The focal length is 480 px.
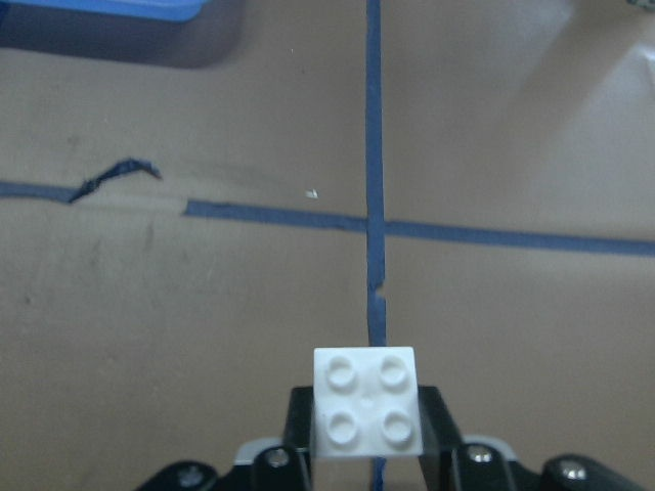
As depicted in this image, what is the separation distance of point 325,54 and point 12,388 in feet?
0.836

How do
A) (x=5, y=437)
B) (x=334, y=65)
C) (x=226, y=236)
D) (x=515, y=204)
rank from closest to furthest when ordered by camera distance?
(x=5, y=437), (x=226, y=236), (x=515, y=204), (x=334, y=65)

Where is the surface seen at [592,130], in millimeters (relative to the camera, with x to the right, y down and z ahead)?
(175, -78, 314)

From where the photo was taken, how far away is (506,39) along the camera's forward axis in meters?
0.340

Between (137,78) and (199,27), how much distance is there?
5.5 cm

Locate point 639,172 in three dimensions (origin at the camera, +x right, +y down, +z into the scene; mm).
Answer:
(200, -48, 305)

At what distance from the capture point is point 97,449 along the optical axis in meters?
0.203

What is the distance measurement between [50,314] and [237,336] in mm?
88

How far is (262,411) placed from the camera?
21.8 centimetres

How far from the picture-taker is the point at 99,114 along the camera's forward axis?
0.889 ft

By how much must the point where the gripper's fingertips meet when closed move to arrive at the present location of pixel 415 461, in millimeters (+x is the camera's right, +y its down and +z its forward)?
(27, 40, 56)

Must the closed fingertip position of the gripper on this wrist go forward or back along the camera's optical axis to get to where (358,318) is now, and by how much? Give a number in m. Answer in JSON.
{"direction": "forward", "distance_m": 0.081}

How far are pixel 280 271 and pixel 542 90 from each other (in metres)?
0.222

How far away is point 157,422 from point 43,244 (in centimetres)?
10.6

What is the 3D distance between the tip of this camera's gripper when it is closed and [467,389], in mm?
93

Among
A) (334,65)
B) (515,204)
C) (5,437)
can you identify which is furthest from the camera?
(334,65)

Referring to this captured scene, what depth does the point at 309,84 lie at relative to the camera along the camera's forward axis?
0.299 metres

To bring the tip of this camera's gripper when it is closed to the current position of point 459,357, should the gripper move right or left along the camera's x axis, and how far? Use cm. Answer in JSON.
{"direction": "right", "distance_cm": 5.3}

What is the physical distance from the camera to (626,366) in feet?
0.817

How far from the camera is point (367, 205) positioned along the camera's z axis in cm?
26.9

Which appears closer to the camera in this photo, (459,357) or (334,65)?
(459,357)

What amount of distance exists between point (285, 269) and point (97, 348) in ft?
0.313

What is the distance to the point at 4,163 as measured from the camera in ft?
0.826

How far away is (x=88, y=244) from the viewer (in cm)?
23.9

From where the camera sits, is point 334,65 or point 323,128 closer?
point 323,128

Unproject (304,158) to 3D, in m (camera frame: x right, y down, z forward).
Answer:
(-0.014, -0.052, 0.277)

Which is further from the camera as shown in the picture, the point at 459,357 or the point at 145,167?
the point at 145,167
